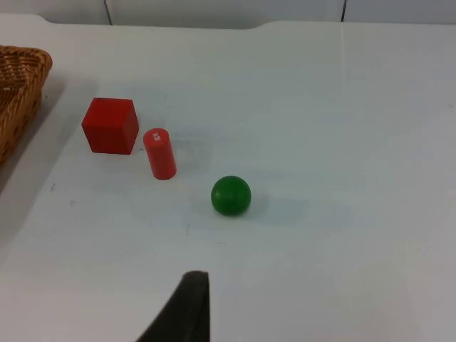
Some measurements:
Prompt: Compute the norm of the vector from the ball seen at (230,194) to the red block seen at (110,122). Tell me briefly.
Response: roughly 16.9 centimetres

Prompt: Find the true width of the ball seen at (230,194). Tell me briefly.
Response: 4.1 centimetres or so.

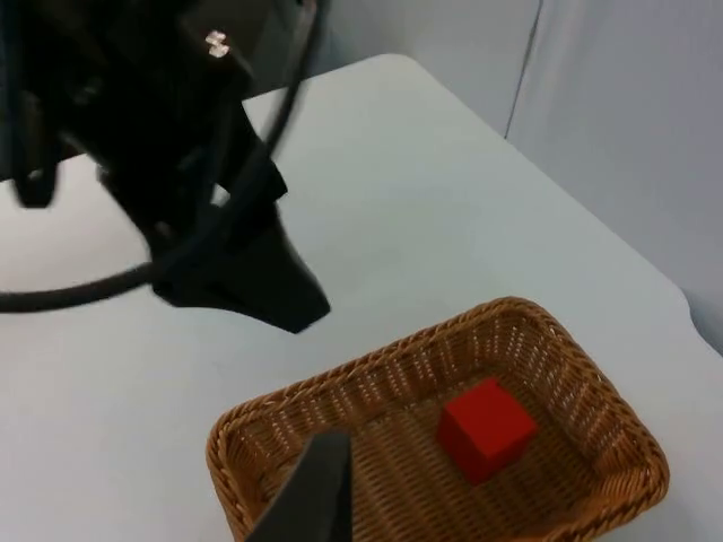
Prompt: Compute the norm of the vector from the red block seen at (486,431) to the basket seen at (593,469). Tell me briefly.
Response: roughly 10.5 centimetres

